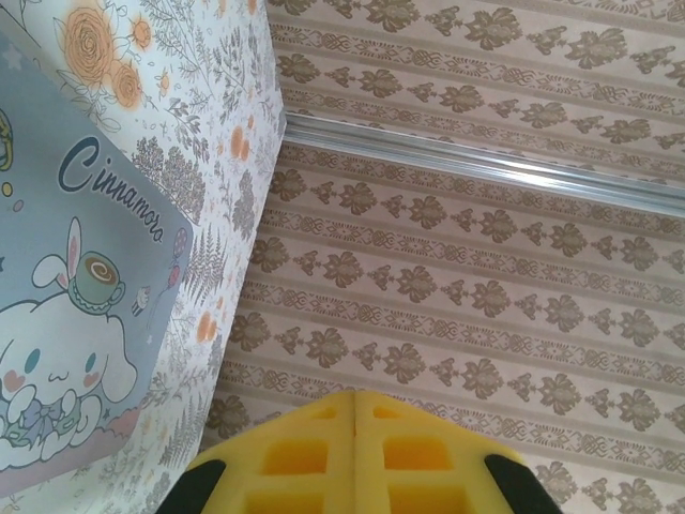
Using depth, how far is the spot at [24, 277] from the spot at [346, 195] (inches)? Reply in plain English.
approx 27.0 inches
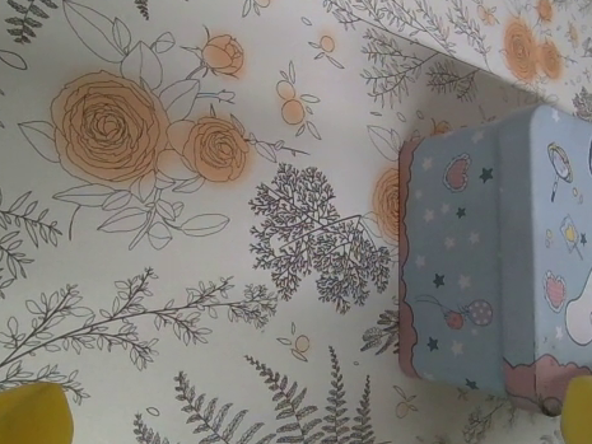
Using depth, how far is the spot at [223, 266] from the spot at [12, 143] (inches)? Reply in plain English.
approx 3.3 inches
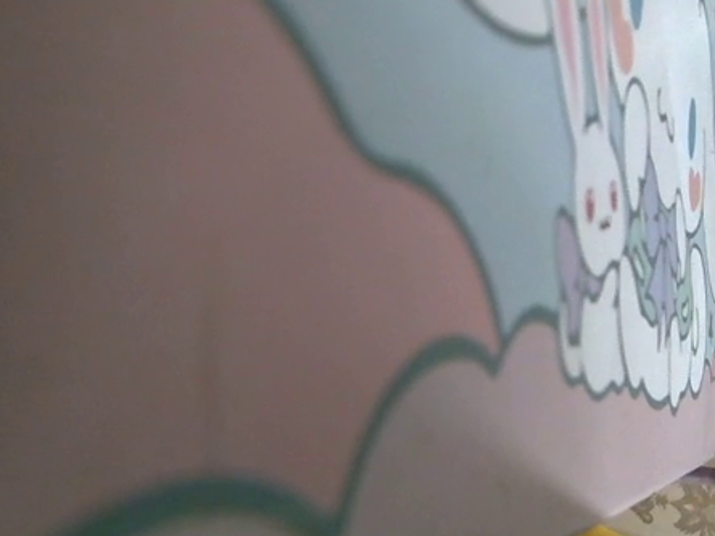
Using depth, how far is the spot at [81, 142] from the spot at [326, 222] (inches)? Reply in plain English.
approx 0.7 inches
